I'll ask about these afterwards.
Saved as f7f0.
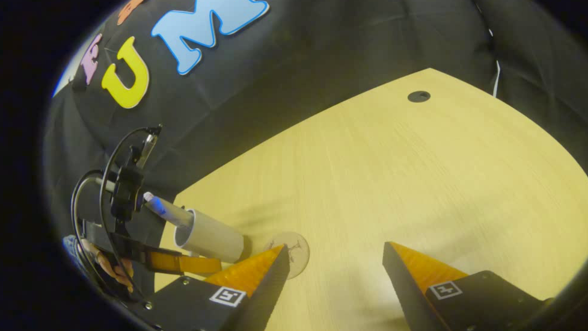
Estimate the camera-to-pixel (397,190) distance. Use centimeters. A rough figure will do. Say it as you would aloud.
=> twenty-four centimetres
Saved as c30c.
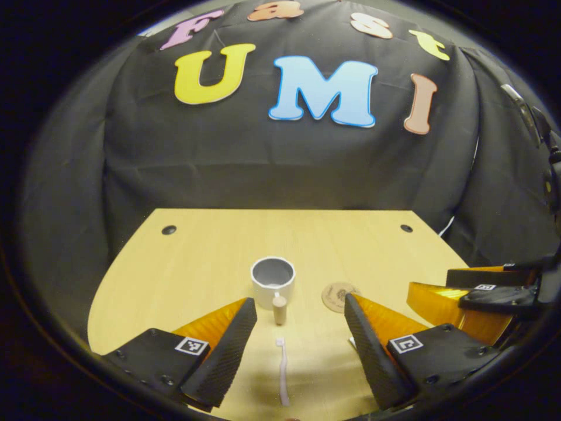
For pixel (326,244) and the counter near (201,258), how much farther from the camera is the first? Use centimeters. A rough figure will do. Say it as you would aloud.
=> eight centimetres
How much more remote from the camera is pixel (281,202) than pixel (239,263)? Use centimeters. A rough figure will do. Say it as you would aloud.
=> twenty-eight centimetres
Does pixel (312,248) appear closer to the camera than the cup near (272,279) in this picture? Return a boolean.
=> false
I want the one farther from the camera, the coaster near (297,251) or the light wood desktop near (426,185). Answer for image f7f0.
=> the coaster
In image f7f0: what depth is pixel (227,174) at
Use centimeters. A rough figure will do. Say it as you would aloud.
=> sixty-two centimetres
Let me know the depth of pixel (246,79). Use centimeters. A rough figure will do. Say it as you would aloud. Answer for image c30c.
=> fifty-three centimetres
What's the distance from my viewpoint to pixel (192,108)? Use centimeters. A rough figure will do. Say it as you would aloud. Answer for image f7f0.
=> fifty-seven centimetres
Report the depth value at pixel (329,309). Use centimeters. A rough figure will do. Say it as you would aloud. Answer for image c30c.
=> thirty-five centimetres
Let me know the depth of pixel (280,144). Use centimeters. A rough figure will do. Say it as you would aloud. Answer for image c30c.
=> sixty-six centimetres
